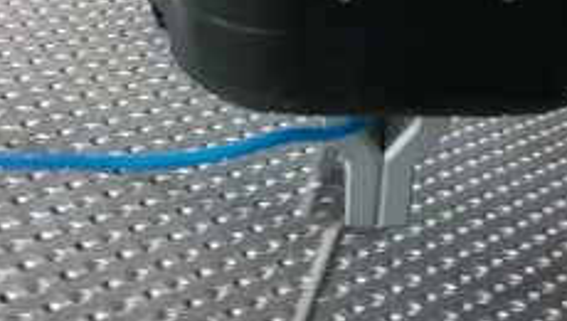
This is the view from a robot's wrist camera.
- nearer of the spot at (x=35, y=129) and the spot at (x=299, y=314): the spot at (x=299, y=314)
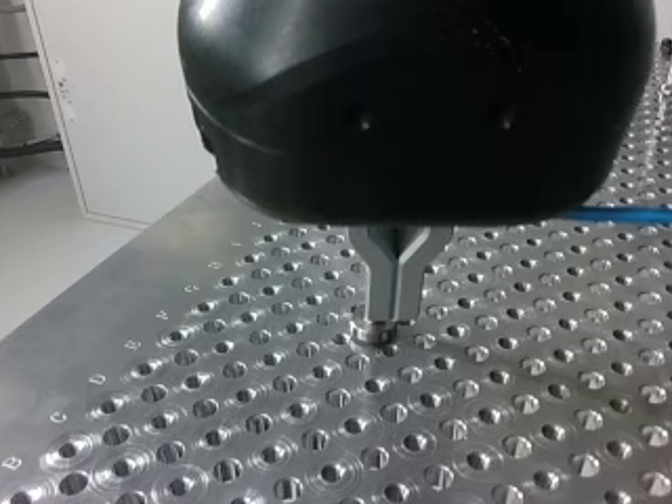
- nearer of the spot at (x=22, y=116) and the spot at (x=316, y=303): the spot at (x=316, y=303)
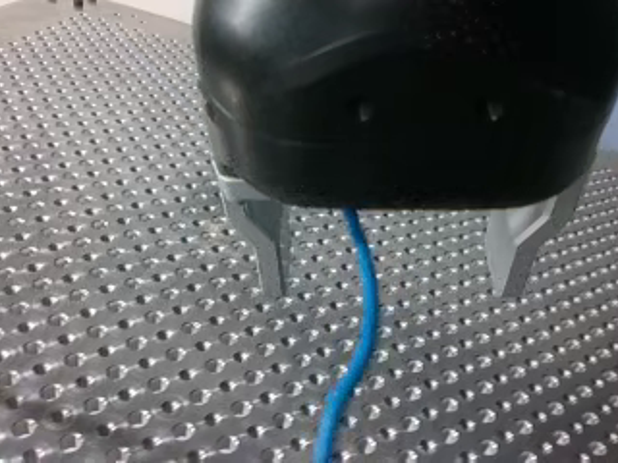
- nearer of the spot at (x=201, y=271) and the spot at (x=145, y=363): the spot at (x=145, y=363)
